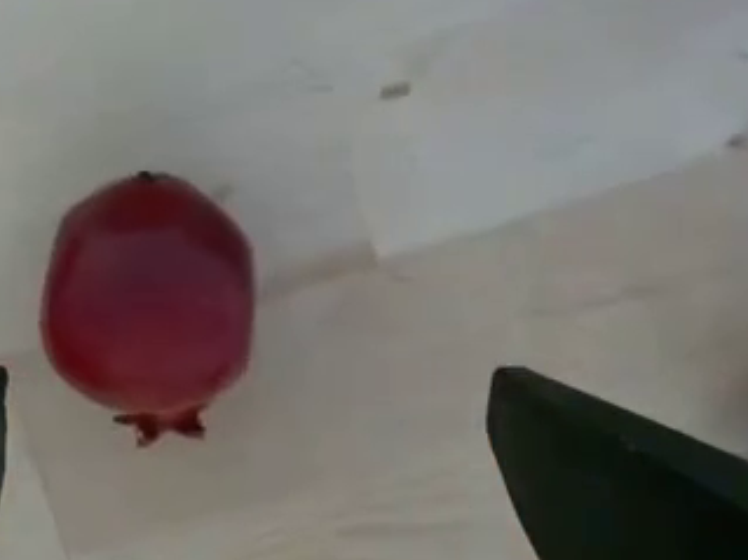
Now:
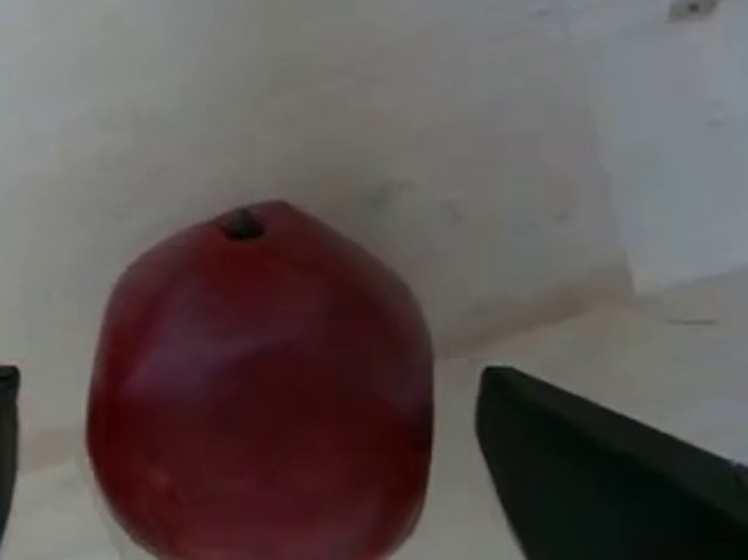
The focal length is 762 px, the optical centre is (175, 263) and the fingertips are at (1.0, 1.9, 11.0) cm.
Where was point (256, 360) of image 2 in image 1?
[156, 253]
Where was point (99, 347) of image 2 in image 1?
[54, 250]
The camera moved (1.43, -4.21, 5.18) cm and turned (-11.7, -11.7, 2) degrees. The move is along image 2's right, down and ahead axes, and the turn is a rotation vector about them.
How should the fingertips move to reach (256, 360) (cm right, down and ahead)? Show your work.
Same point in image 1: (156, 253)
Lens distortion: small
With the camera's turn undone = (156, 253) rotated by (11.7, 11.7, -2) degrees = (312, 91)
Disparity in y = 91 - 360 = -269 px
Pixels from centre = 91 - 263 = -172 px
Depth = (focal length * move down - pixels from centre * move ahead) / disparity = (762 * (-4.21) - (-172) * 5.18) / (-269) = (-3208.02 - (-890.96)) / (-269) = -2317.06 / (-269) = 8.6 cm
Right of the camera = (x - centre x) * depth / focal length = (256 - 175) * 8.6 / 762 = 0.9 cm
Down from the camera = (y - centre y) * depth / focal length = (360 - 263) * 8.6 / 762 = 1.1 cm
Offset = (right, down, depth) - fingertips = (0.9, 1.1, 8.6) - (1.0, 1.9, 11.0) = (-0.1, -0.8, -2.4) cm
Would the fingertips close on that exact spot? maybe
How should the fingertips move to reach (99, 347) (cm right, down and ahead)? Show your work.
Same point in image 1: (54, 250)
Lens distortion: small
With the camera's turn undone = (54, 250) rotated by (11.7, 11.7, -2) degrees = (207, 94)
Disparity in y = 94 - 347 = -253 px
Pixels from centre = 94 - 263 = -169 px
Depth = (focal length * move down - pixels from centre * move ahead) / disparity = (762 * (-4.21) - (-169) * 5.18) / (-253) = (-3208.02 - (-875.42)) / (-253) = -2332.6 / (-253) = 9.2 cm
Right of the camera = (x - centre x) * depth / focal length = (99 - 175) * 9.2 / 762 = -0.9 cm
Down from the camera = (y - centre y) * depth / focal length = (347 - 263) * 9.2 / 762 = 1.0 cm
Offset = (right, down, depth) - fingertips = (-0.9, 1.0, 9.2) - (1.0, 1.9, 11.0) = (-1.9, -0.9, -1.8) cm
Would the fingertips close on that exact spot? maybe
